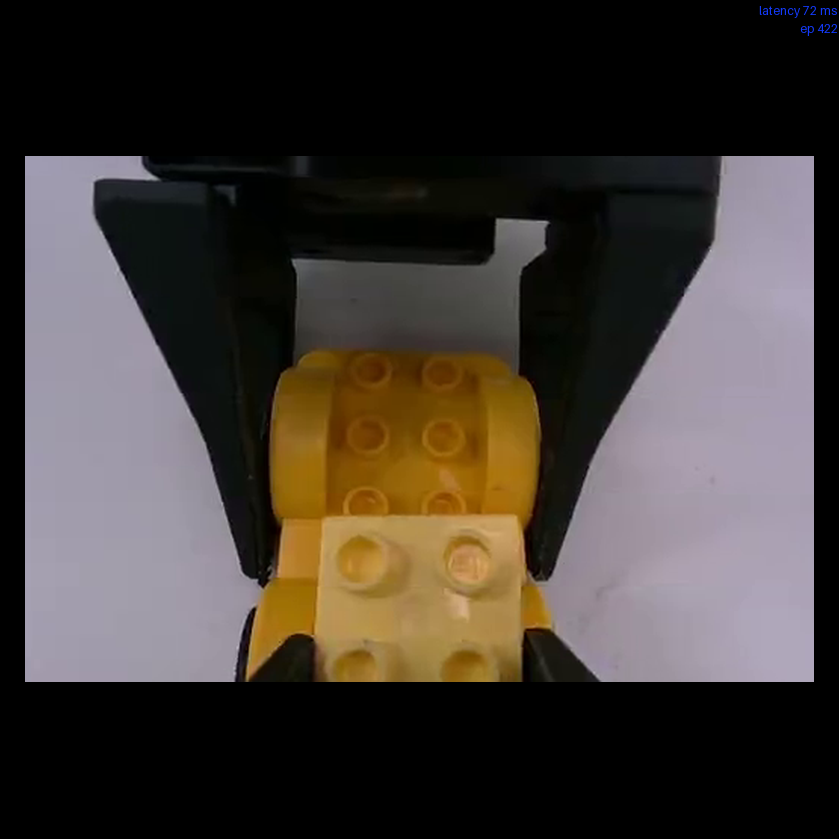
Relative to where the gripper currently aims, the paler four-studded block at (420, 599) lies 0.1 centimetres left and 1.2 centimetres up.
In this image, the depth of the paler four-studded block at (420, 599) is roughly 9.1 centimetres.
